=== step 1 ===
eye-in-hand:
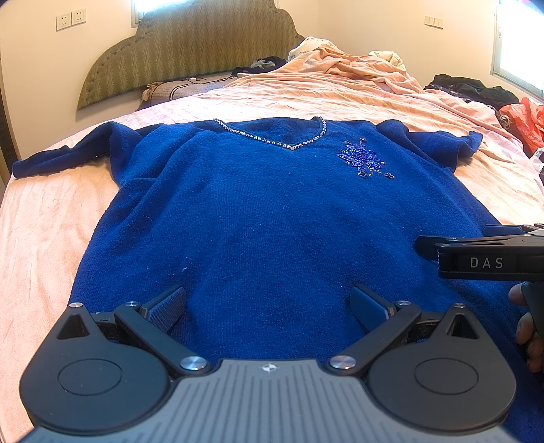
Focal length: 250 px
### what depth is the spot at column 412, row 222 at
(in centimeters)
19.9 centimeters

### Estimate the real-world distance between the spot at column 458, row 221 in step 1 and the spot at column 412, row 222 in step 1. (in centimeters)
6.0 centimeters

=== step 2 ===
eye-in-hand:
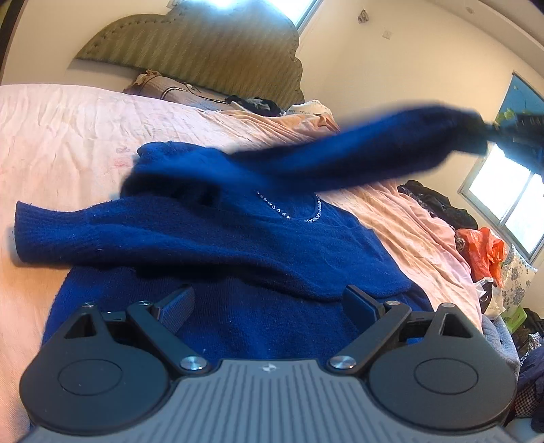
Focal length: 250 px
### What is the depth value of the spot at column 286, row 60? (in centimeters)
176.0 centimeters

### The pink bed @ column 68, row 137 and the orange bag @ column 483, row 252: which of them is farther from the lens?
the orange bag

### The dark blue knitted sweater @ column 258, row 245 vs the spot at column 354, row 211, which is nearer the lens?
the dark blue knitted sweater @ column 258, row 245

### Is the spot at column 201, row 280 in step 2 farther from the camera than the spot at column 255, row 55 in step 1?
no

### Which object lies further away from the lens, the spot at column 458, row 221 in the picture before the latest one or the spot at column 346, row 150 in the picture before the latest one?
the spot at column 346, row 150 in the picture before the latest one

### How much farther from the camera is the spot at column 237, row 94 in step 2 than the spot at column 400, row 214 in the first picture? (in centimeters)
147.6 centimeters

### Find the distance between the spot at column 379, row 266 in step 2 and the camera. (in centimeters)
32.0 centimeters

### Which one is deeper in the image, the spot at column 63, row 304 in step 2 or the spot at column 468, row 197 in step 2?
the spot at column 468, row 197 in step 2

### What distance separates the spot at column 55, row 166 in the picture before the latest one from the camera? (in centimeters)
28.7 centimeters

